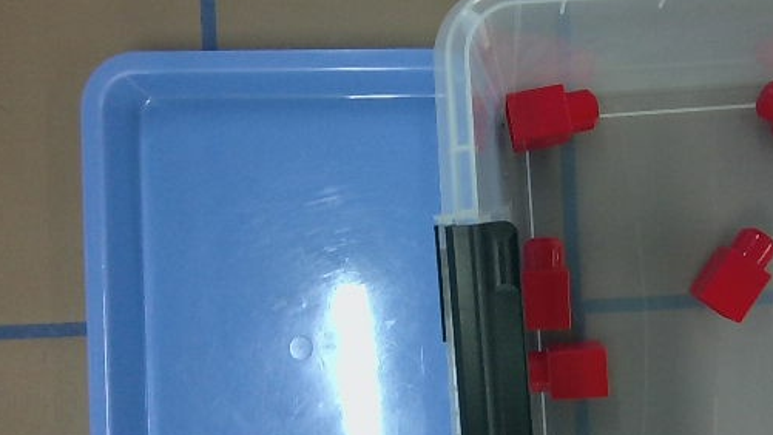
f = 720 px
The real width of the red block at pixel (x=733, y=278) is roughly 3.7 centimetres.
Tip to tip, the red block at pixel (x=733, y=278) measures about 5.7 centimetres.
